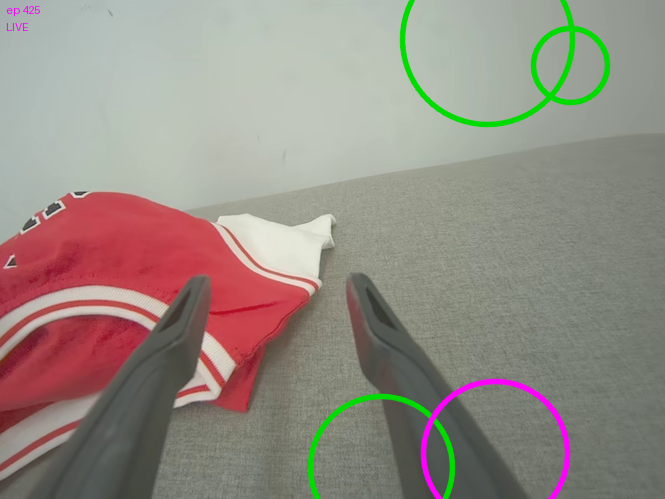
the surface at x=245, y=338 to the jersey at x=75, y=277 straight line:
9.6 cm.
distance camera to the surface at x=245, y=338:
17.0 cm.
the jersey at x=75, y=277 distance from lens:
16.3 cm.
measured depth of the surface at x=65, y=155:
55.1 cm.
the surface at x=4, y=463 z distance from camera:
14.8 cm.
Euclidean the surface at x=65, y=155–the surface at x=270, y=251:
54.1 cm.
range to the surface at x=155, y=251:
19.3 cm.
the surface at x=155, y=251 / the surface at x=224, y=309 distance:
5.8 cm.
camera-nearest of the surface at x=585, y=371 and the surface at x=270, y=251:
The surface at x=585, y=371.
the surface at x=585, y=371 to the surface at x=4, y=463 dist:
29.8 cm.
